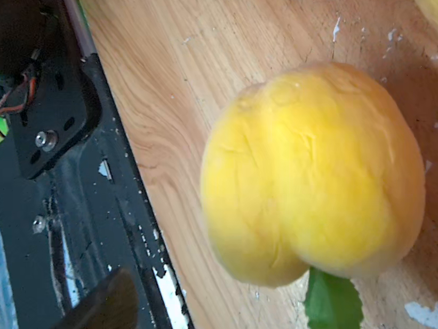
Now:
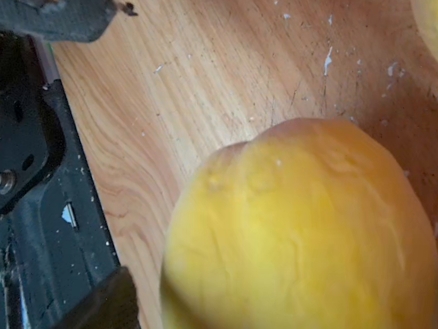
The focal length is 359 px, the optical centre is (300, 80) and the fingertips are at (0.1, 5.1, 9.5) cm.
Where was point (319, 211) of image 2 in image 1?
[329, 115]
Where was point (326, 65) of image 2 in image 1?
[334, 33]
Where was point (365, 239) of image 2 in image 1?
[364, 135]
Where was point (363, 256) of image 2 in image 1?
[361, 146]
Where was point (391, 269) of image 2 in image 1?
[383, 160]
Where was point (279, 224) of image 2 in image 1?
[298, 125]
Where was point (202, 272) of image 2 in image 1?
[237, 165]
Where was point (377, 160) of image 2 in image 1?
[375, 87]
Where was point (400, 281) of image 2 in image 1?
[390, 169]
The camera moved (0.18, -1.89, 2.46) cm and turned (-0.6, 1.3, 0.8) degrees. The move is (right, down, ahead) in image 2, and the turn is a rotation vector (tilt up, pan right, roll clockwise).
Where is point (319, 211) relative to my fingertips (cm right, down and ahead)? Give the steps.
Same point in image 1: (329, 115)
Lens distortion: small
Without the rotation = (329, 115) rotated by (0.6, -1.3, -0.8) degrees = (321, 111)
Disparity in y = 111 - 211 = -100 px
Pixels from centre = 111 - 80 = 31 px
Depth = (focal length * move down - pixels from centre * move ahead) / disparity = (359 * (-1.89) - 31 * 2.46) / (-100) = (-678.51 - 76.26) / (-100) = -754.77 / (-100) = 7.5 cm
Right of the camera ~ 0.4 cm
Down from the camera ~ 2.6 cm
From the fingertips = (right, down, depth) - fingertips = (0.4, 2.6, 7.5) - (0.1, 5.1, 9.5) = (0.3, -2.5, -2.0) cm
Would closing now pinch that exact spot? no
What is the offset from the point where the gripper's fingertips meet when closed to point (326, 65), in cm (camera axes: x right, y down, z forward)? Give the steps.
Same point in image 1: (334, 33)
Lens distortion: small
Without the rotation = (334, 33) rotated by (0.6, -1.3, -0.8) degrees = (325, 29)
Disparity in y = 29 - 65 = -36 px
Pixels from centre = 29 - 80 = -51 px
Depth = (focal length * move down - pixels from centre * move ahead) / disparity = (359 * (-1.89) - (-51) * 2.46) / (-36) = (-678.51 - (-125.46)) / (-36) = -553.05 / (-36) = 15.4 cm
Right of the camera = (x - centre x) * depth / focal length = (326 - 300) * 15.4 / 359 = 1.1 cm
Down from the camera = (y - centre y) * depth / focal length = (65 - 80) * 15.4 / 359 = -0.6 cm
From the fingertips = (right, down, depth) - fingertips = (1.1, -0.6, 15.4) - (0.1, 5.1, 9.5) = (1.0, -5.7, 5.9) cm
Would closing now pinch that exact spot? no
